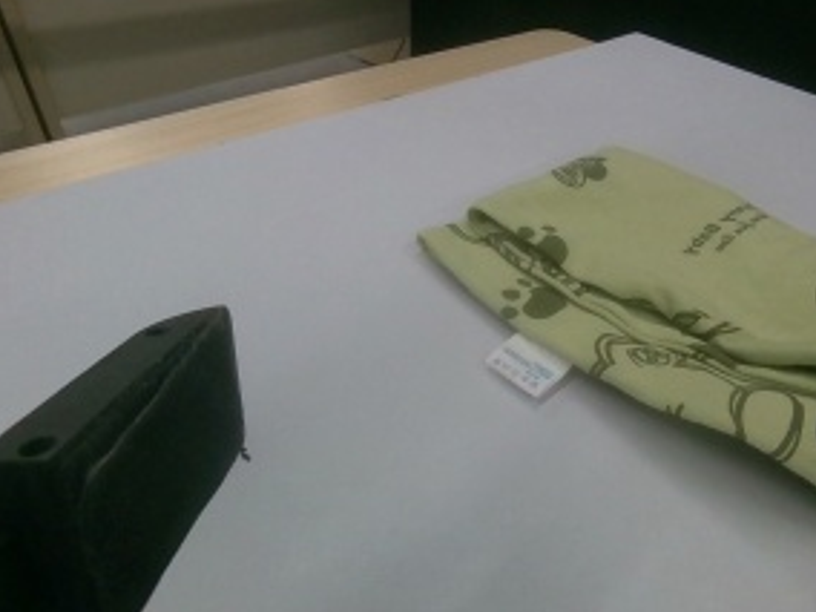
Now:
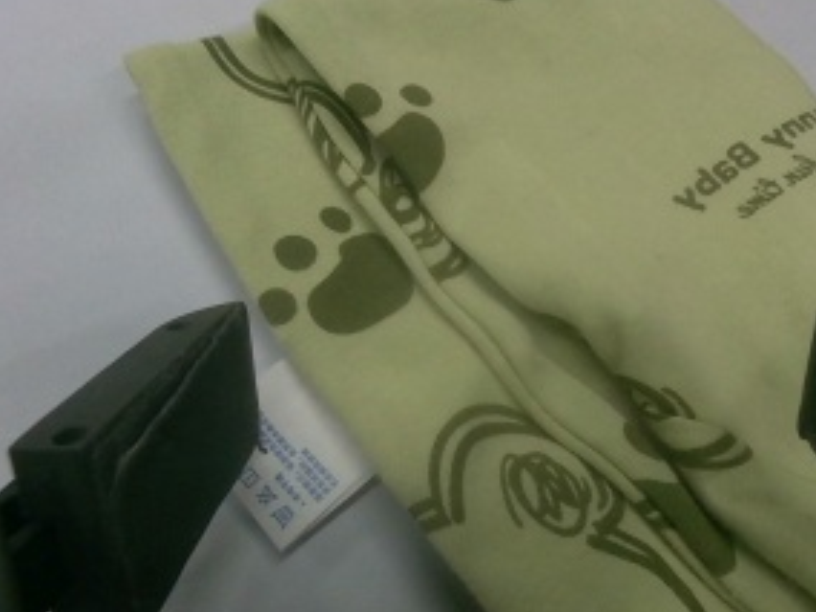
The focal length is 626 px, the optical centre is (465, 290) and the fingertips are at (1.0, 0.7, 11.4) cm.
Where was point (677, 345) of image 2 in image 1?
[696, 298]
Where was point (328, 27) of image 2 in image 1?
[503, 208]
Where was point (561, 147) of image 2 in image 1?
[622, 239]
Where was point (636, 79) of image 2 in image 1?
[651, 208]
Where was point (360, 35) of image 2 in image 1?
[518, 209]
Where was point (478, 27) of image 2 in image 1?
[570, 199]
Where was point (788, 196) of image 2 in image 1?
[738, 239]
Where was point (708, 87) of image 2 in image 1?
[687, 205]
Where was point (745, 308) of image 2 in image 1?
[728, 283]
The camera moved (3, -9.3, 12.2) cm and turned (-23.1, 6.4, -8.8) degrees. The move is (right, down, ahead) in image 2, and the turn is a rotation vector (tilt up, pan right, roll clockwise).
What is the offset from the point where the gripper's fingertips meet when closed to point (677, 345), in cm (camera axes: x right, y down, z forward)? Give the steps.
Same point in image 1: (696, 298)
Lens distortion: small
Without the rotation = (696, 298) rotated by (23.1, -6.4, 8.8) degrees = (647, 70)
Shift in y = 70 - 345 = -275 px
Pixels from centre = 70 - 290 = -220 px
Depth = (focal length × move down - pixels from centre × move ahead) / shift = (626 × (-9.3) - (-220) × 12.2) / (-275) = (-5821.8 - (-2684)) / (-275) = -3137.8 / (-275) = 11.4 cm
Right of the camera = (x - centre x) × depth / focal length = (677 - 465) × 11.4 / 626 = 3.9 cm
Down from the camera = (y - centre y) × depth / focal length = (345 - 290) × 11.4 / 626 = 1.0 cm
Offset = (right, down, depth) - fingertips = (3.9, 1.0, 11.4) - (1.0, 0.7, 11.4) = (2.9, 0.3, 0.0) cm
If I closed now, would that point be between the fingertips? maybe
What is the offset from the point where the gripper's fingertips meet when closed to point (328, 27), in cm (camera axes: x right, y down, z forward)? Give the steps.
Same point in image 1: (503, 208)
Lens distortion: small
Without the rotation = (503, 208) rotated by (23.1, -6.4, 8.8) degrees = (468, -76)
Shift in x = 468 - 328 = 140 px
Pixels from centre = 468 - 465 = 3 px
Depth = (focal length × move right - pixels from centre × move ahead) / shift = (626 × 3 - 3 × 12.2) / 140 = (1878 - 36.6) / 140 = 1841.4 / 140 = 13.2 cm
Right of the camera = (x - centre x) × depth / focal length = (328 - 465) × 13.2 / 626 = -2.9 cm
Down from the camera = (y - centre y) × depth / focal length = (27 - 290) × 13.2 / 626 = -5.5 cm
Offset = (right, down, depth) - fingertips = (-2.9, -5.5, 13.2) - (1.0, 0.7, 11.4) = (-3.9, -6.2, 1.8) cm
If I closed now, would that point be between the fingertips? no
